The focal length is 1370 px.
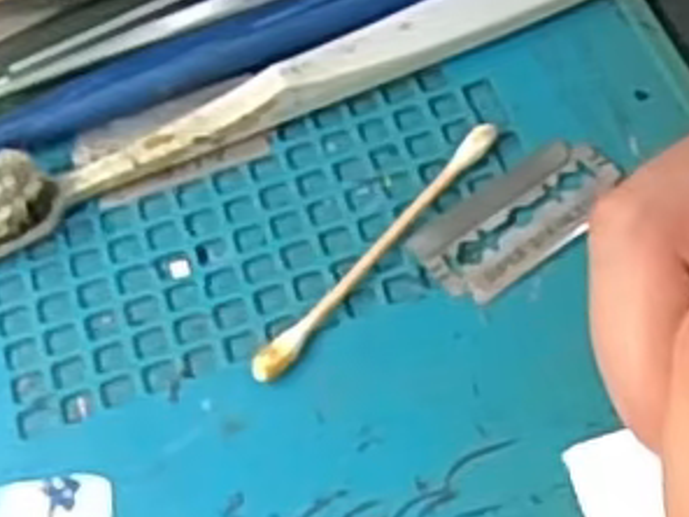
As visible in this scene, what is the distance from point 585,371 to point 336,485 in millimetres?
49

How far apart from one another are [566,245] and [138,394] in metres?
0.086

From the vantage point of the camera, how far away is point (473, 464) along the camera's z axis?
24.4 cm

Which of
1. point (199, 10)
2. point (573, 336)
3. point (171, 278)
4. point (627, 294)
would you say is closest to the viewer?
point (627, 294)

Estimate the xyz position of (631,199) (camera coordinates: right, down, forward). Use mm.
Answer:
(45, -9, 212)

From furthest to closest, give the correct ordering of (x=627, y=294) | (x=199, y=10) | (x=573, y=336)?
1. (x=199, y=10)
2. (x=573, y=336)
3. (x=627, y=294)

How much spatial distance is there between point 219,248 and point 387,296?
37 mm

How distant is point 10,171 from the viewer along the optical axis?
283mm

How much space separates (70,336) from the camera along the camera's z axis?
10.83 inches

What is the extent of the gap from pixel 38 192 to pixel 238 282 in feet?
0.142

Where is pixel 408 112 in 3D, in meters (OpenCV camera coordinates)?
(0.014, -0.031, 0.293)

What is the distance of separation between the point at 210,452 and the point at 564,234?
0.079m

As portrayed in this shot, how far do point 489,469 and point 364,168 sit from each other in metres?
0.075

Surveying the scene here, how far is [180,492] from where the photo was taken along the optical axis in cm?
25.1

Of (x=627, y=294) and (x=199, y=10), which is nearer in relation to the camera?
(x=627, y=294)

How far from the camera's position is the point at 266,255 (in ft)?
0.912

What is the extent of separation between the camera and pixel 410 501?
0.794ft

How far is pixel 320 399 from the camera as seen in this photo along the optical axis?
10.12 inches

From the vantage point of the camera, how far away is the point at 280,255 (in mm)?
278

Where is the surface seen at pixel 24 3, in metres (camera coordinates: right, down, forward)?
(-0.072, -0.058, 0.322)

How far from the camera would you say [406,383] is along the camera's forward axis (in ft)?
0.840

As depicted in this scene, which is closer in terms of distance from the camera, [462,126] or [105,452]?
[105,452]

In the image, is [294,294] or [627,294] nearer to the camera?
[627,294]
